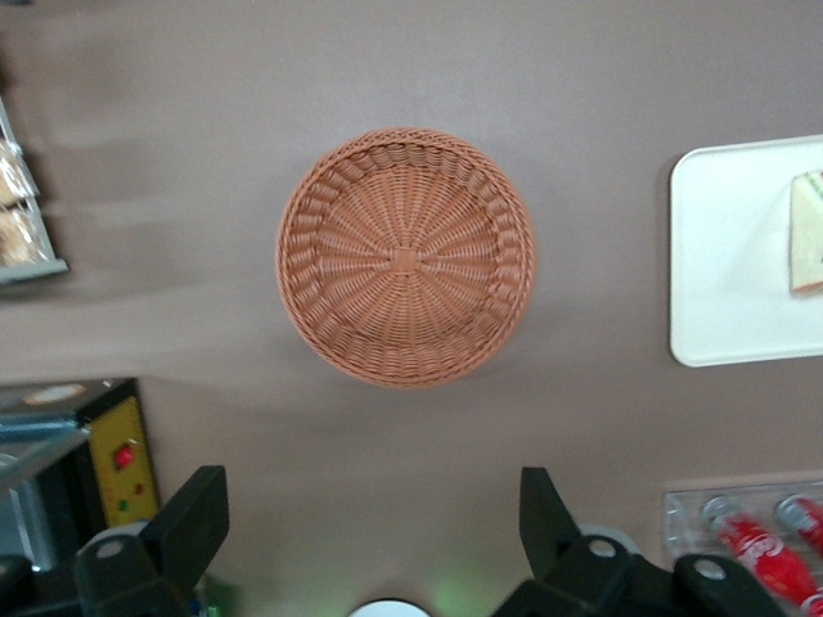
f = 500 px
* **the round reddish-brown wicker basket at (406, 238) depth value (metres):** 0.598
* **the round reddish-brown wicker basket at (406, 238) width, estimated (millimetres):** 289
